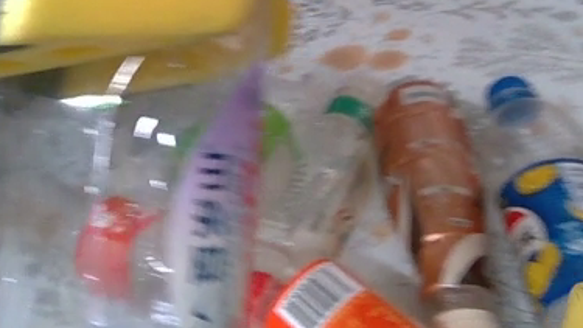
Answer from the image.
With a forward move of 10cm, do the fingertips end up short of where they'd be level with the green-capped bottle seen at (x=328, y=164)? (yes/no)

yes

Horizontal direction for moving the blue-capped bottle seen at (x=554, y=210) to the green-capped bottle seen at (x=328, y=164)? (left/right)

left

What lateral direction should the gripper take to approach the brown-labelled bottle seen at (x=429, y=195)?

right

